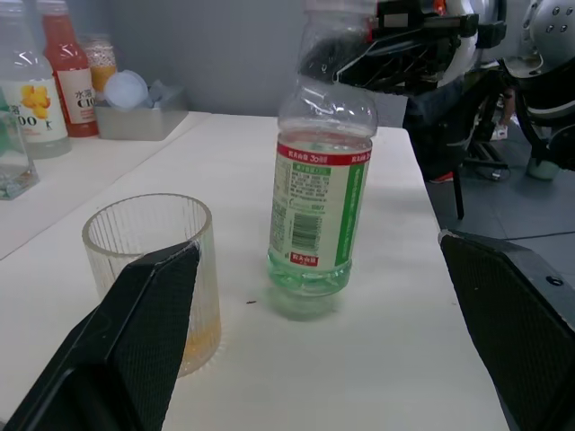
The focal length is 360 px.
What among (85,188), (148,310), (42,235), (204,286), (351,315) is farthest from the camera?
(85,188)

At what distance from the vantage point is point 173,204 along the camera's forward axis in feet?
0.73

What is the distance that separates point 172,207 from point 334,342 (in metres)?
0.14

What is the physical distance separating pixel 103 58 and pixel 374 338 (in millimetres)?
643

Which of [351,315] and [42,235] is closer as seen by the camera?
[351,315]

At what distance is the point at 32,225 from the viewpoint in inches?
13.87

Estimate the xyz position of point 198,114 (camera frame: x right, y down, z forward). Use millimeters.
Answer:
(-184, -208, 727)

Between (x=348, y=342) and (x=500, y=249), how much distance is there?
18.2 cm

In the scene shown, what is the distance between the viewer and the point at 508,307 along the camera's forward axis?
0.07m

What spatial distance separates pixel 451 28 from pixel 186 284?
214 mm

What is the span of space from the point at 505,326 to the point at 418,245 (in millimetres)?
279

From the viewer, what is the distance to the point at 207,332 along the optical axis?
0.22 metres

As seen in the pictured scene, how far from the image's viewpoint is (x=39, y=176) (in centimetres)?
44.7

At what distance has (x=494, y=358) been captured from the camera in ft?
0.25

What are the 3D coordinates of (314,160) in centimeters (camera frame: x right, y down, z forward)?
(1.6, -3.2, 20.4)

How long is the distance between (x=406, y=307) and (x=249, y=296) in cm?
12.1

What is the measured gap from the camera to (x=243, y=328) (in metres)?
0.25

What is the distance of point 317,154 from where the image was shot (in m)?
0.20

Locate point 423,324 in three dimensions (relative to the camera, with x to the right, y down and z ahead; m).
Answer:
(0.098, 0.078, 0.254)

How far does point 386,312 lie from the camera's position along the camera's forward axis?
0.27 meters

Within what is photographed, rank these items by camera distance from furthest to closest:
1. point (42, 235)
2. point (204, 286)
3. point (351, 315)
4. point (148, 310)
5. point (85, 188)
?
point (85, 188)
point (42, 235)
point (351, 315)
point (204, 286)
point (148, 310)

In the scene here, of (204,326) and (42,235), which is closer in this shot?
(204,326)

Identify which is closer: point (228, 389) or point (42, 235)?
point (228, 389)
